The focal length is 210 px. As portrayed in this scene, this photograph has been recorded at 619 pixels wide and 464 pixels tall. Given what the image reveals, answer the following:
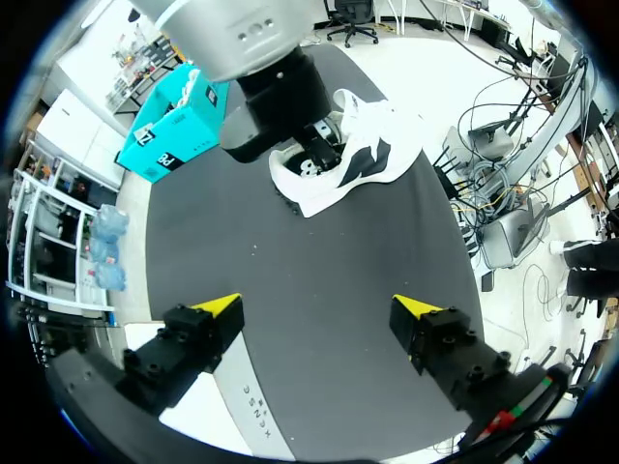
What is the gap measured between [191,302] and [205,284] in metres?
0.06

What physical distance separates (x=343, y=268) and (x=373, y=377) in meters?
0.19

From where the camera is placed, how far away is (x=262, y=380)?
0.28 m

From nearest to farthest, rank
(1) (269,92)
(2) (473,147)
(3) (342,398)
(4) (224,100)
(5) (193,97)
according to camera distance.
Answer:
(1) (269,92) < (3) (342,398) < (5) (193,97) < (4) (224,100) < (2) (473,147)

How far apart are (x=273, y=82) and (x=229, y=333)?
0.17 metres

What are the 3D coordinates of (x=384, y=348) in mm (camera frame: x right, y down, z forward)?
(109, 187, 262)

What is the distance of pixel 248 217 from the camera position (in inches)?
14.45

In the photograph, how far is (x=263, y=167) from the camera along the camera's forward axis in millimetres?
392

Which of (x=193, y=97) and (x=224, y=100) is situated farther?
(x=224, y=100)

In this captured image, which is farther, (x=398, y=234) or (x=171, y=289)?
(x=171, y=289)

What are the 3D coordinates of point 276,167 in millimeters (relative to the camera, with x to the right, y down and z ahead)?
(-51, -80, 262)

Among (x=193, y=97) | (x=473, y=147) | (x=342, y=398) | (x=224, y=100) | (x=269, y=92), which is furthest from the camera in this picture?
(x=473, y=147)

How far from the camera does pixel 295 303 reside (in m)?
0.31

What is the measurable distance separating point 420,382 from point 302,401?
20.3 centimetres

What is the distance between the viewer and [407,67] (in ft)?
4.47

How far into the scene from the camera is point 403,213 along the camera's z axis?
31.2 centimetres

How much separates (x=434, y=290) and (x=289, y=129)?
0.30 meters

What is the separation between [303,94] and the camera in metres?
0.15

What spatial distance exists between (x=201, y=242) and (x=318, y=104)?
351 millimetres

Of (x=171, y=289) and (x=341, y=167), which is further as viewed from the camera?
(x=171, y=289)

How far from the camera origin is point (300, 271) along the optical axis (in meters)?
0.32

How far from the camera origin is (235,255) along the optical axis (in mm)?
352

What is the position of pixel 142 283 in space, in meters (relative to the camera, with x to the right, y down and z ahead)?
(-1.550, 0.509, 1.304)
